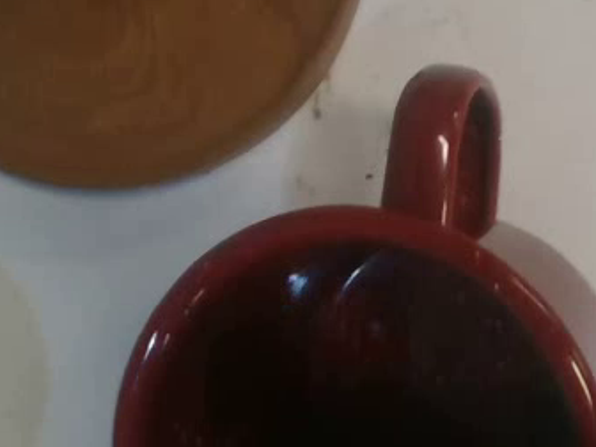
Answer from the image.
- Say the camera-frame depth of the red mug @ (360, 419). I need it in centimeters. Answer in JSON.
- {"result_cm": 23.7}
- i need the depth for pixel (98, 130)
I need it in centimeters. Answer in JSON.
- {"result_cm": 30.3}
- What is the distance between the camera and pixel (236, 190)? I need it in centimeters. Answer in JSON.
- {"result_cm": 30.5}
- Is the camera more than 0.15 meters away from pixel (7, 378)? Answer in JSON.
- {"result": true}
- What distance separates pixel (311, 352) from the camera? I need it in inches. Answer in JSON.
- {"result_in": 9.3}
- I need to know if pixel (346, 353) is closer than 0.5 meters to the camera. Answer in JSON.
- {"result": true}
